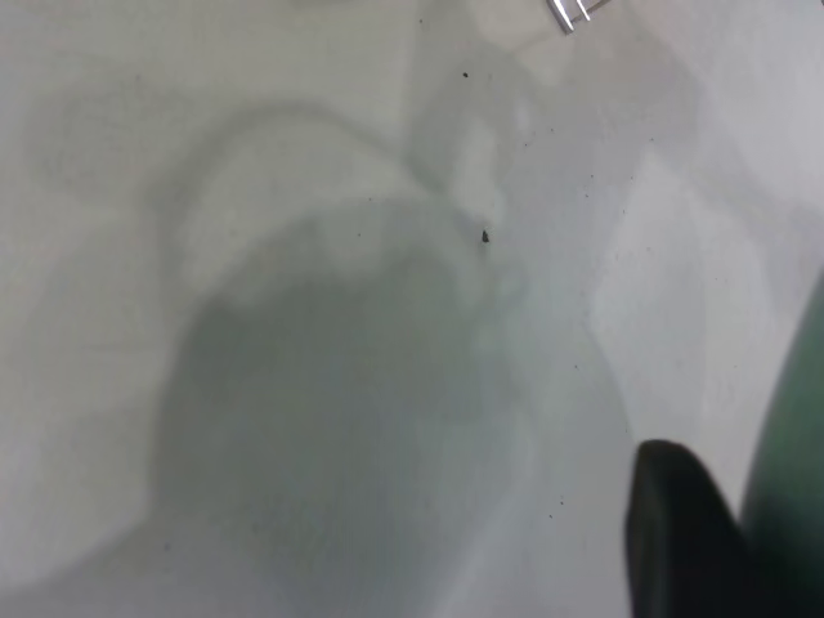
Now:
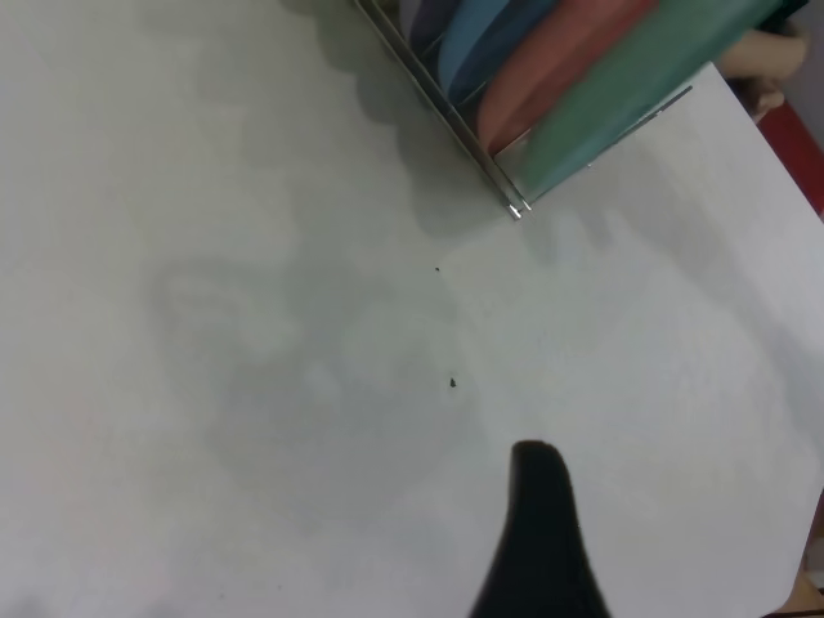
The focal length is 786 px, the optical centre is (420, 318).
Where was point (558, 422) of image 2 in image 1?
[607, 295]
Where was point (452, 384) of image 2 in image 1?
[484, 238]
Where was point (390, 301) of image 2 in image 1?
[409, 113]
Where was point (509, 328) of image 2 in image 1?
[554, 167]
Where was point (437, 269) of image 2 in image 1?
[468, 75]
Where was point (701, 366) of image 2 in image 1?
[750, 232]
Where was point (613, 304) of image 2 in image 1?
[666, 148]
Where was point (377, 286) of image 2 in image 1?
[392, 89]
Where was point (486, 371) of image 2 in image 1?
[527, 222]
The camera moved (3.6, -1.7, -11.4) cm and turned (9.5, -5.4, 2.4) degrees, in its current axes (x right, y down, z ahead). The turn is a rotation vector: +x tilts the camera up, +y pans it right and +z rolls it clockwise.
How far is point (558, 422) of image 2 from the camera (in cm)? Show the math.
Same point in image 1: (607, 295)
Lens distortion: small
Without the rotation = (607, 295) rotated by (-9.5, 5.4, -2.4) degrees = (691, 417)
Parallax in x = 691 - 558 = 133 px
Pixels from centre = 691 - 420 = 271 px
Depth = (focal length × move right - pixels from centre × move ahead) / parallax = (786 × 3.6 - 271 × (-11.4)) / 133 = (2829.6 - (-3089.4)) / 133 = 5919 / 133 = 44.5 cm
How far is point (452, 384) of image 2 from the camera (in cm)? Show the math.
Same point in image 1: (484, 238)
Lens distortion: small
Without the rotation = (484, 238) rotated by (-9.5, 5.4, -2.4) degrees = (558, 364)
Parallax in x = 558 - 452 = 106 px
Pixels from centre = 558 - 420 = 138 px
Depth = (focal length × move right - pixels from centre × move ahead) / parallax = (786 × 3.6 - 138 × (-11.4)) / 106 = (2829.6 - (-1573.2)) / 106 = 4402.8 / 106 = 41.5 cm
